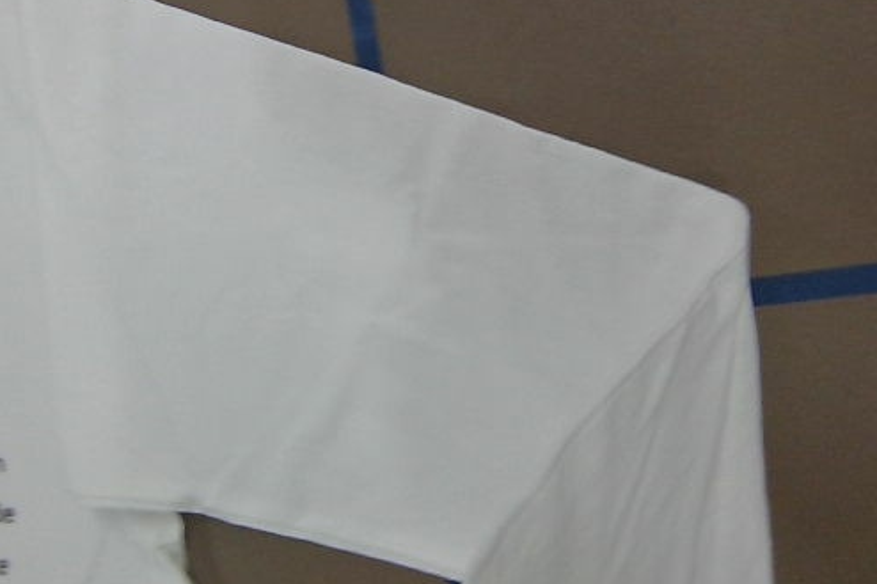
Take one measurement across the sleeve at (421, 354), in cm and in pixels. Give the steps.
Real size ≈ 30.1 cm
Endpoints: (40, 213), (761, 481)
Apparent size = √((761 - 40)² + (481 - 213)²) = 769 px
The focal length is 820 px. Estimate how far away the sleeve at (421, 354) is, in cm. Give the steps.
Depth = focal length · real size / apparent size = 820 · 30.1 / 769 = 32.1 cm
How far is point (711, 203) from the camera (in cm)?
28.1
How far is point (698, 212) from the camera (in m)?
0.282
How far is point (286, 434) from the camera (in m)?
0.333
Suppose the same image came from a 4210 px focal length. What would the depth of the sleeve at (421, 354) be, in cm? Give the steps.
Depth = focal length · real size / apparent size = 4210 · 30.1 / 769 = 164.8 cm
